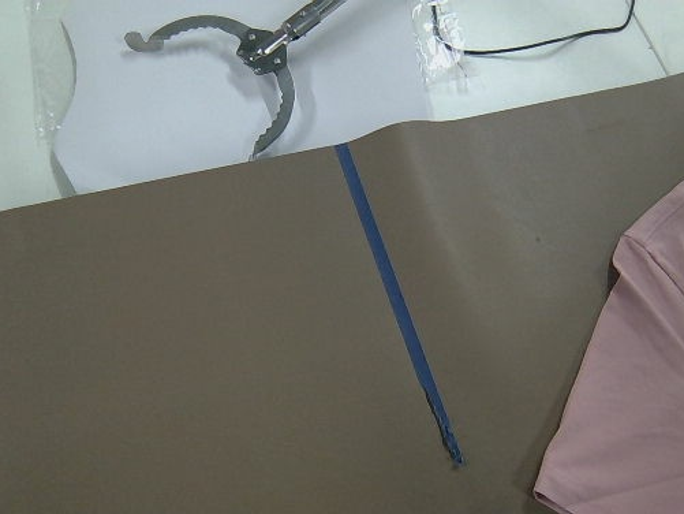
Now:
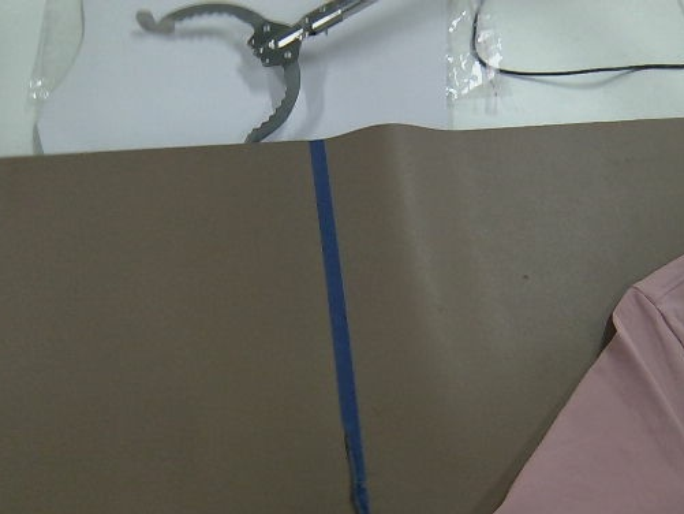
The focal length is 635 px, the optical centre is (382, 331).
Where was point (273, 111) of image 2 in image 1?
[274, 117]
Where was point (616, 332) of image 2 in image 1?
[619, 274]
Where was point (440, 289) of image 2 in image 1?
[474, 260]
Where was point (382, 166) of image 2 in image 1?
[404, 160]
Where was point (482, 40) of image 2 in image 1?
[444, 24]
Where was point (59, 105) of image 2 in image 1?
[71, 136]
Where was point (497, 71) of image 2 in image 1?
[462, 53]
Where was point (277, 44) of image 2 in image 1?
[265, 51]
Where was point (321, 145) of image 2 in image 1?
[346, 149]
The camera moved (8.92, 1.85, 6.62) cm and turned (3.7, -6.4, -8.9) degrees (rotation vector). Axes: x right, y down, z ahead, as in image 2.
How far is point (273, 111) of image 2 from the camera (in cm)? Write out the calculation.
In image 1: (274, 117)
Lens distortion: small
Without the rotation = (274, 117) rotated by (-3.7, 6.4, 8.9) degrees = (377, 155)
Shift in x = 377 - 273 = 104 px
Pixels from centre = 377 - 382 = -5 px
Depth = (focal length * move right - pixels from centre * move ahead) / shift = (635 * 8.92 - (-5) * 6.62) / 104 = (5664.2 - (-33.1)) / 104 = 5697.3 / 104 = 54.8 cm
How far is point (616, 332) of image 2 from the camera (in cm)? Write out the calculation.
In image 1: (619, 274)
Lens distortion: small
Without the rotation = (619, 274) rotated by (-3.7, 6.4, 8.9) degrees = (706, 358)
Shift in x = 706 - 616 = 90 px
Pixels from centre = 706 - 382 = 324 px
Depth = (focal length * move right - pixels from centre * move ahead) / shift = (635 * 8.92 - 324 * 6.62) / 90 = (5664.2 - 2144.88) / 90 = 3519.32 / 90 = 39.1 cm
